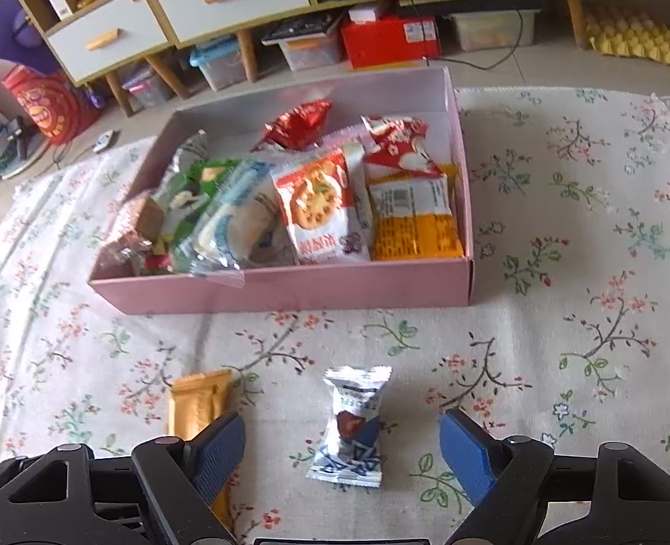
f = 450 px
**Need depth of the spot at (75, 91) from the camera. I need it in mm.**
1253 mm

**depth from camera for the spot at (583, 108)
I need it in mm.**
331 mm

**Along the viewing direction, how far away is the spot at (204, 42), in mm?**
1089 mm

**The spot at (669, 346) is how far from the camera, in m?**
0.202 m

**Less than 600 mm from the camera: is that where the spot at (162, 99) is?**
no

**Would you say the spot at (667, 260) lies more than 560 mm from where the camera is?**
no

